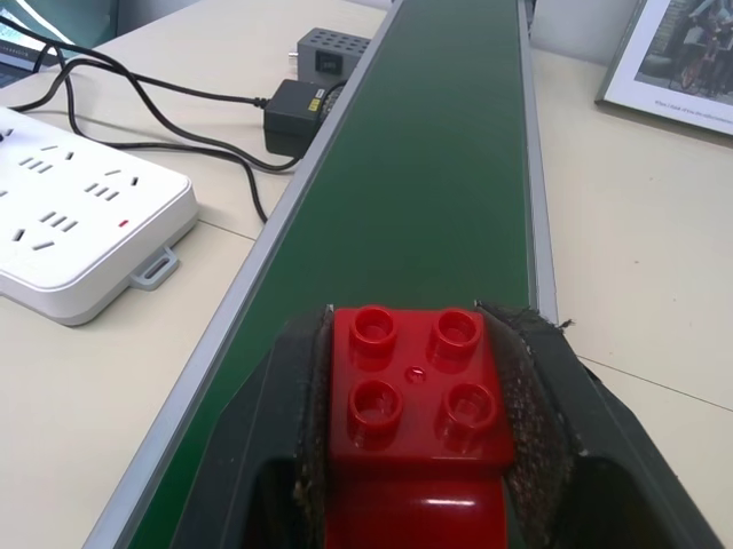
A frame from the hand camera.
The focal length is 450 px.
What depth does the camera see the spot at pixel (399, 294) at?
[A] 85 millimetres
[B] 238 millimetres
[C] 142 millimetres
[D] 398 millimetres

[C]

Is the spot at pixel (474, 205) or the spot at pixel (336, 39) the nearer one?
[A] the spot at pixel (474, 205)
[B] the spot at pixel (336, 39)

[A]

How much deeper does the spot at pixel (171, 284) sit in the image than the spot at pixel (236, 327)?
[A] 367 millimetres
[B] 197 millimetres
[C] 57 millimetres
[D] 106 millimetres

[D]

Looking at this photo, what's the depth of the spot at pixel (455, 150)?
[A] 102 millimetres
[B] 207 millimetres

[B]

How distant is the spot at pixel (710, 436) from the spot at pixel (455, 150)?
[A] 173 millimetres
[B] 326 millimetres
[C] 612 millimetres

[A]

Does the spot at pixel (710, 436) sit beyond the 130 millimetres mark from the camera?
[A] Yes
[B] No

[A]

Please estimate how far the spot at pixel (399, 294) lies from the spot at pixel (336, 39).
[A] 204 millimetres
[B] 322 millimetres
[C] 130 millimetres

[B]

